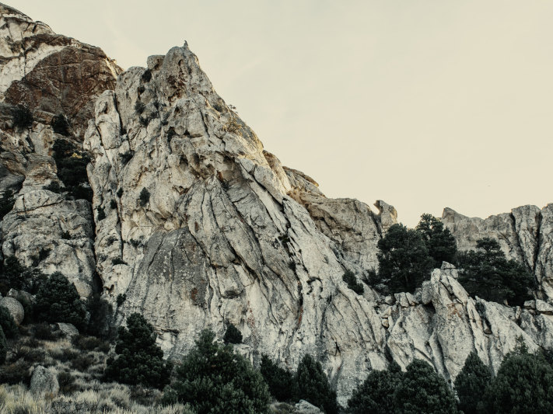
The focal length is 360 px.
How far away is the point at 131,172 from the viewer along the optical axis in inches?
1792

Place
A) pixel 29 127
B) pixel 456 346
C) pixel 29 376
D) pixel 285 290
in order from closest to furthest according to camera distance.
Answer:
pixel 29 376
pixel 456 346
pixel 285 290
pixel 29 127

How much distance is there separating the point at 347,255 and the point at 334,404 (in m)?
24.1

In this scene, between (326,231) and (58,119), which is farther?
(58,119)

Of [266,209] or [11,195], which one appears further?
[11,195]

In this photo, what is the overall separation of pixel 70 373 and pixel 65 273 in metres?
20.2

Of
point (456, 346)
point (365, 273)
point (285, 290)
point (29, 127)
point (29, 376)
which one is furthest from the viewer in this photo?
point (29, 127)

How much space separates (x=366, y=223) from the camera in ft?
162

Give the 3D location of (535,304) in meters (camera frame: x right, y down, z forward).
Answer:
(22.94, 8.61, 32.00)

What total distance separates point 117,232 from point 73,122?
121ft

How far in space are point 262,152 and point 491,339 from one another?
3486cm

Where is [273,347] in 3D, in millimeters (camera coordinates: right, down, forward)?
(-269, 12030, 31100)

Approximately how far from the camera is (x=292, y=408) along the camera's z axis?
22260 millimetres

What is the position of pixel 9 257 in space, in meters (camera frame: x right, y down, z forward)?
(-26.87, 5.08, 36.88)

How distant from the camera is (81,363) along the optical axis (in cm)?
2406

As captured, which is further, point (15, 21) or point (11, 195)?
point (15, 21)

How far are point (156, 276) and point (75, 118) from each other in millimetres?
46632

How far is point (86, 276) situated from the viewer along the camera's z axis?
39291mm

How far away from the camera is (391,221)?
5178 cm

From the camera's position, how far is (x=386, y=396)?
74.0 ft

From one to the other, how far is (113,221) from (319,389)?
31280 mm

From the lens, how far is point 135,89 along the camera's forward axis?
5504 centimetres

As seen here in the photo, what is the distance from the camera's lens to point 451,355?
27.8 metres
